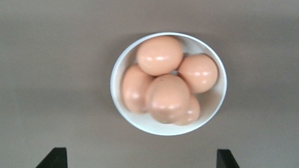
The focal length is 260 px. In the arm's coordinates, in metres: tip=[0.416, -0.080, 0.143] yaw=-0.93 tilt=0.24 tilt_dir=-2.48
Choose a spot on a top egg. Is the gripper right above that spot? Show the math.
Top egg: pixel (160, 55)
Where the gripper would land: (147, 94)
Offset right in the picture ≈ 0.012 m
Offset up in the picture ≈ 0.033 m
Picture right, in the arm's axes = (cos(yaw), sin(yaw)) = (cos(-0.93), sin(-0.93)) = (0.598, -0.802)
Picture up, in the arm's axes = (-sin(yaw), cos(yaw)) = (0.802, 0.598)
Move = offset right × picture right + offset up × picture up = 0.012 × (0.598, -0.802) + 0.033 × (0.802, 0.598) = (0.034, 0.010) m
New position = tip + move = (0.416, -0.080) + (0.034, 0.010) = (0.450, -0.070) m
Distance to move = √(0.034² + 0.010²) = 0.035 m
Lined up (within 0.02 m)? 0.035 ≥ 0.02, so no
